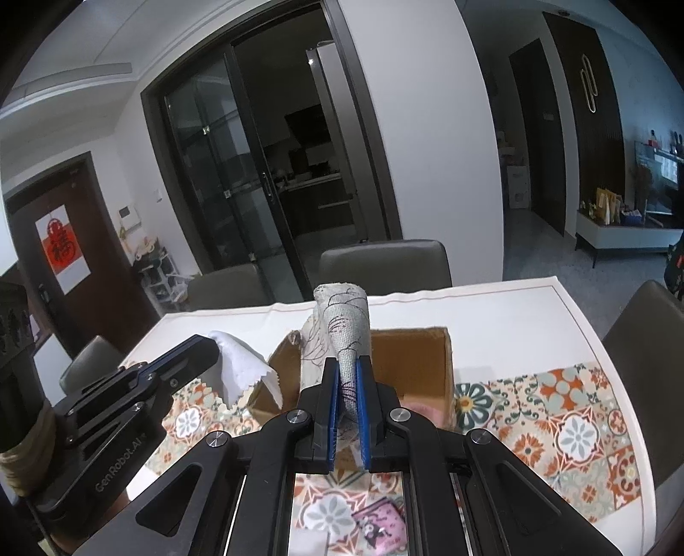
Tell me how far into the scene the spot at pixel [395, 110] sits, measured from the camera. -> 1.017 m.
I'd like the distance from the camera to the spot at pixel [392, 294]. -> 0.656 m.
Of the branch-print fabric at [342, 317] and the spot at pixel [486, 285], which has the smaller depth? -> The branch-print fabric at [342, 317].
Checking: how far is the spot at pixel [371, 320] from my camera right now? -> 0.594 m.
Judge whether the spot at pixel [329, 102] lies more than 1.7 m away from the camera. -> No.
What depth does the camera see the spot at pixel [542, 230] at? -> 2.183 m.
What is the depth value of the spot at pixel [278, 157]? -> 3.412 m.
